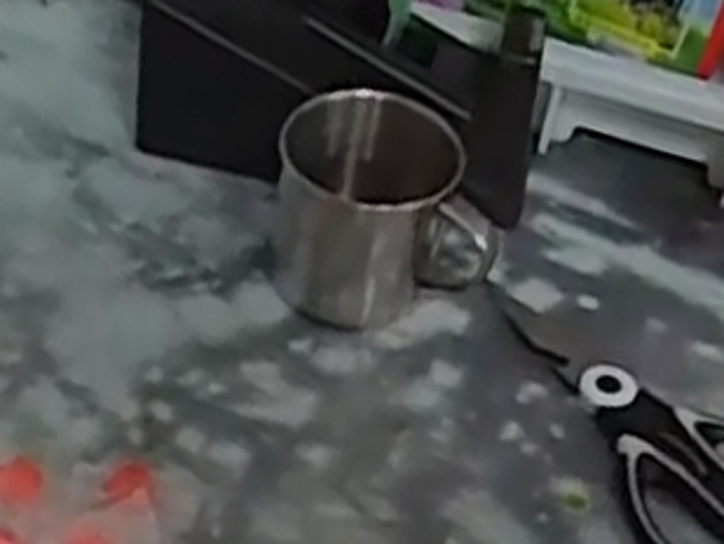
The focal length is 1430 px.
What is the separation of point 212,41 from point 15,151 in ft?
0.42

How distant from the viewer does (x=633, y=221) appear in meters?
0.74

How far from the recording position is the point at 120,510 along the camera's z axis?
55.4 centimetres

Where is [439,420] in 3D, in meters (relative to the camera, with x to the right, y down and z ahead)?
(0.034, 0.066, 0.635)

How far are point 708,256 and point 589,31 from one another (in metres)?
0.14

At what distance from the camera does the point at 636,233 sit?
2.414 feet

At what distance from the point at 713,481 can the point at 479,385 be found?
0.357 feet

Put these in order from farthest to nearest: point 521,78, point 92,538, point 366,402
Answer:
point 521,78, point 366,402, point 92,538

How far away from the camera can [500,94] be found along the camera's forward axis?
70.8 centimetres

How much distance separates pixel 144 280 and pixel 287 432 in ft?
0.37

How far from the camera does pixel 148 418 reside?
2.006 feet

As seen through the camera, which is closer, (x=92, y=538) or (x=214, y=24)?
(x=92, y=538)

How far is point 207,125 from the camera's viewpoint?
72.4 centimetres

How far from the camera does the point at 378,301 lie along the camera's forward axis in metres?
0.67

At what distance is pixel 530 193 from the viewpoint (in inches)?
30.18

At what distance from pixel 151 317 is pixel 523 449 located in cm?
17.8

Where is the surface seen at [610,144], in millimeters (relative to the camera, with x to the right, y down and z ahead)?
(135, -69, 787)

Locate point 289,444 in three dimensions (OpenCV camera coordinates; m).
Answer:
(-0.031, 0.073, 0.611)

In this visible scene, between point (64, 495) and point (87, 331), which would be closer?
point (64, 495)

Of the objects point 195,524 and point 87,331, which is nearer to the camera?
point 195,524

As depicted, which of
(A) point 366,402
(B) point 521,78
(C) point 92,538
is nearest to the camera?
(C) point 92,538

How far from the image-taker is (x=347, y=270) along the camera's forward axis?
67.0cm

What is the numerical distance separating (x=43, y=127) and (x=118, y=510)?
0.27 metres
